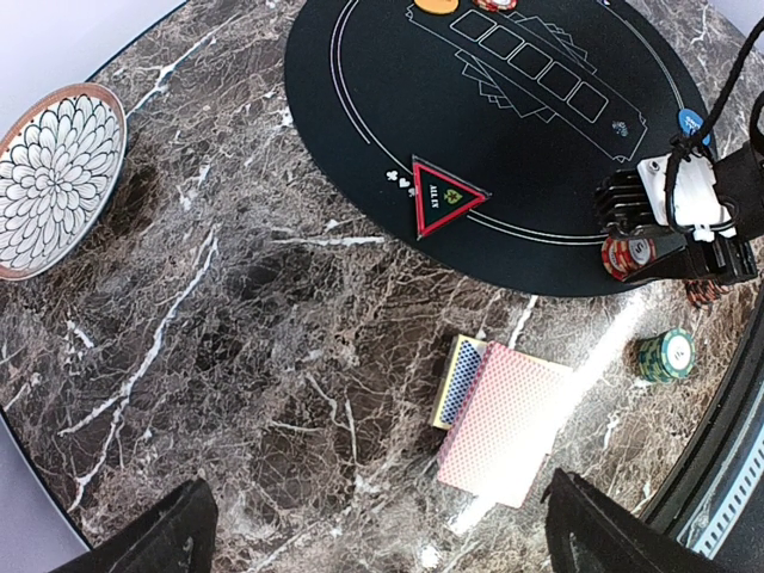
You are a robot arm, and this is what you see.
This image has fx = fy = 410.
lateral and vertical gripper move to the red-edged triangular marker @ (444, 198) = right by 53 mm, up by 25 mm
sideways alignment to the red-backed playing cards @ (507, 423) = right by 85 mm
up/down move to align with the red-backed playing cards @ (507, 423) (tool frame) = down by 92 mm
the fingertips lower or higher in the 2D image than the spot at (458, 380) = lower
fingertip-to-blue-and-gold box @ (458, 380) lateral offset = right by 55 mm
